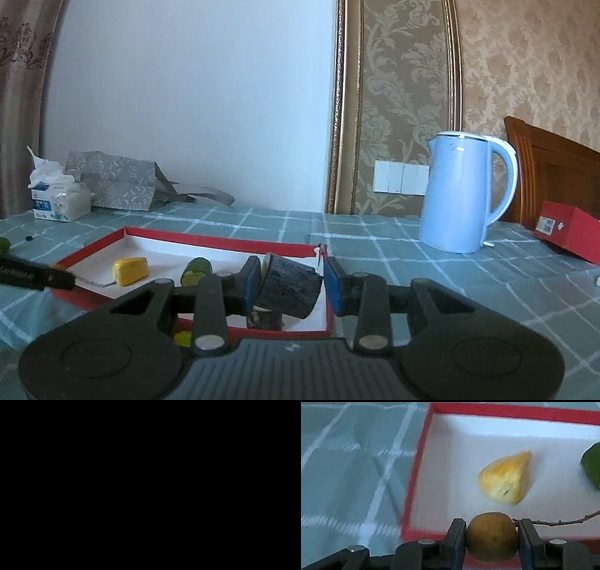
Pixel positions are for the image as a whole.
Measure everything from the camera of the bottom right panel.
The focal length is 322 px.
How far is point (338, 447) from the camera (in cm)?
29.3
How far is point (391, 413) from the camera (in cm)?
36.8
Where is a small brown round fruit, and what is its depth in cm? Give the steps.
Pixel: (493, 536)
Endpoints: (492, 512), (492, 562)
Size in the image = 562 - 512 = 50 px
Real size ≈ 2.1 cm
Distance from the camera = focal length × real size / size in the image = 322 × 2.1 / 50 = 13.5 cm
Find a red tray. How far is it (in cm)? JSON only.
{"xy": [585, 415], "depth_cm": 35.0}
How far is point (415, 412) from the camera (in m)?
0.379
